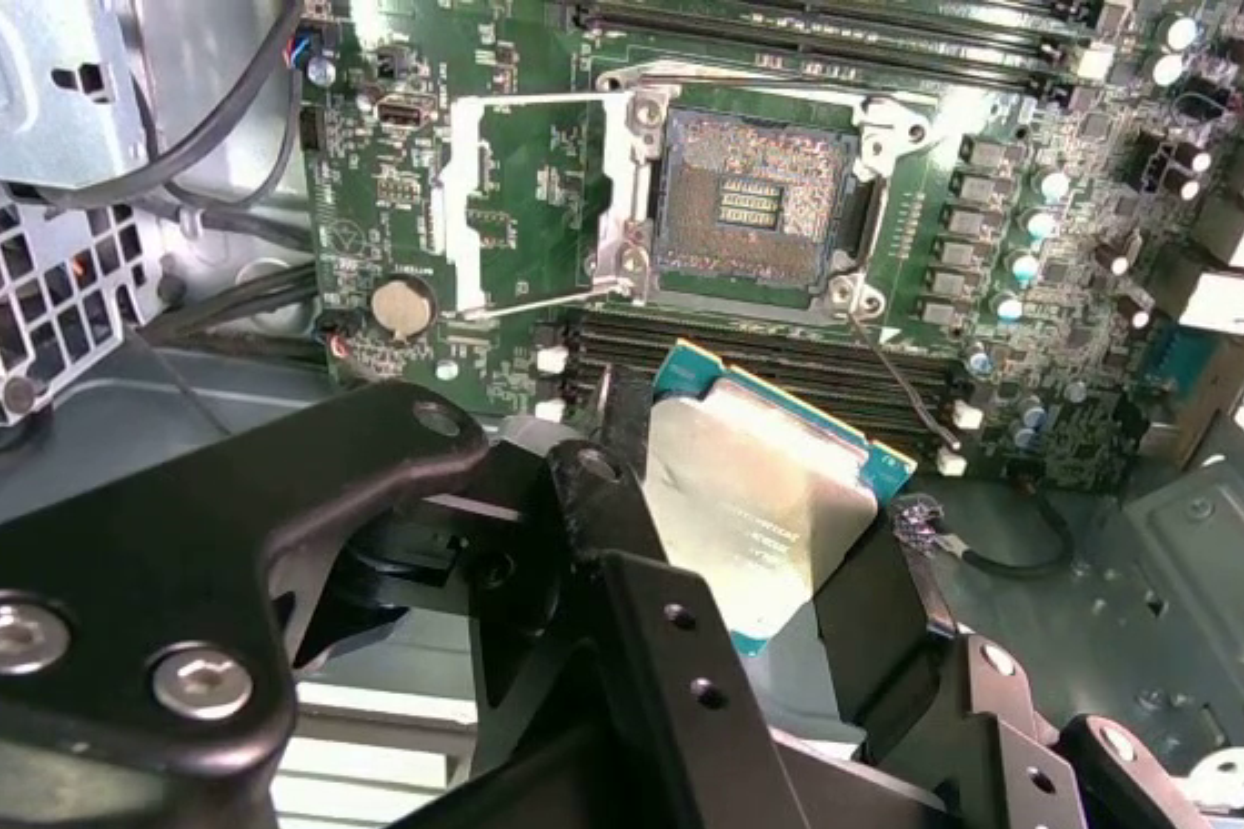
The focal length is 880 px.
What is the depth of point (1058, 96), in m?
0.26
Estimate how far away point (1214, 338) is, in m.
0.29
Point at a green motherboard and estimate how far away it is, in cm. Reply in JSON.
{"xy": [558, 187], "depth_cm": 28.2}
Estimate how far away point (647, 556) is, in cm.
10.1
